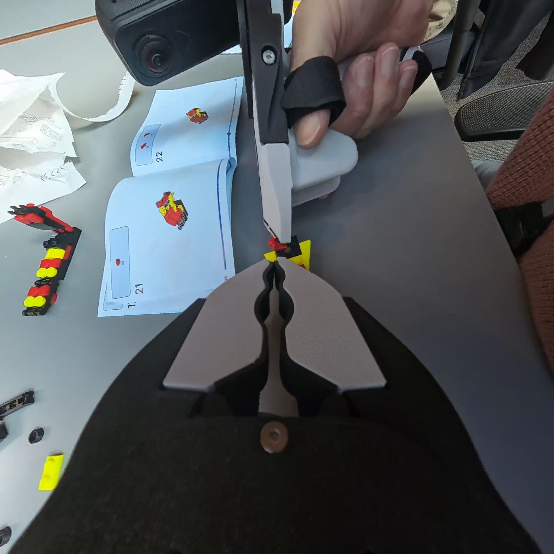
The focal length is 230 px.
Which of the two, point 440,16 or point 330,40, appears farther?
point 440,16

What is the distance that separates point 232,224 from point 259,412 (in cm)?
13.4

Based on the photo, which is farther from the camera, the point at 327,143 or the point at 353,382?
the point at 327,143

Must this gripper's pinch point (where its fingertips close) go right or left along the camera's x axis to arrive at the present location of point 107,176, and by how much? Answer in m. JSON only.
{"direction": "left", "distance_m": 0.169}

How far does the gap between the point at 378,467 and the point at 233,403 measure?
42 millimetres

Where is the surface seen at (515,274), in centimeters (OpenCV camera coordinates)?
(14.4, -0.2, 14.0)

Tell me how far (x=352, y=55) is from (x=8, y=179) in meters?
0.34

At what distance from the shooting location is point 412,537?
0.04 metres

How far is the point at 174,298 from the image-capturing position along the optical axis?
16.3 centimetres

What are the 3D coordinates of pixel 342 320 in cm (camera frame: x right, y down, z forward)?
(2.4, 1.6, 8.5)

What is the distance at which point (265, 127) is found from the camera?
120 millimetres

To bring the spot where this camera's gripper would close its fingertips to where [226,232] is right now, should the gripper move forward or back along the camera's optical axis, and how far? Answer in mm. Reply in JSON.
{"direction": "forward", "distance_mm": 19}

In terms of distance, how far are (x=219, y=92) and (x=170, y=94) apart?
0.06 meters

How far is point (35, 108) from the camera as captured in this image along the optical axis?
24.9cm

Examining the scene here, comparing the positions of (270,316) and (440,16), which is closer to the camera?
(270,316)

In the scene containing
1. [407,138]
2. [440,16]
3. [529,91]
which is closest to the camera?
[407,138]

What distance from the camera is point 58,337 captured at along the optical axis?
17.3 centimetres

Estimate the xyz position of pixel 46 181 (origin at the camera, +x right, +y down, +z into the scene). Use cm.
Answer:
(-23.2, -9.6, 23.4)

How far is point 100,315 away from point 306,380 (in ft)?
0.57

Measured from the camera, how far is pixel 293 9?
0.945 feet

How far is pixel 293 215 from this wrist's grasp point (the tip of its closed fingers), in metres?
0.06

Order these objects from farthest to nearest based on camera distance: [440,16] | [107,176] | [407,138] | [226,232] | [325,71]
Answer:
[440,16], [107,176], [407,138], [226,232], [325,71]

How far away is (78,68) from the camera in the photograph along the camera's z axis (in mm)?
324

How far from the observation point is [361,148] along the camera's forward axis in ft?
0.64

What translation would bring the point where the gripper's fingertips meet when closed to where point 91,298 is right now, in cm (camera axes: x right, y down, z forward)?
(-14.4, 2.7, 3.8)

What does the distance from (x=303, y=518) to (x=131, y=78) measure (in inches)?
15.06

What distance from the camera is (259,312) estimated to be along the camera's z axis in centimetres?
9.4
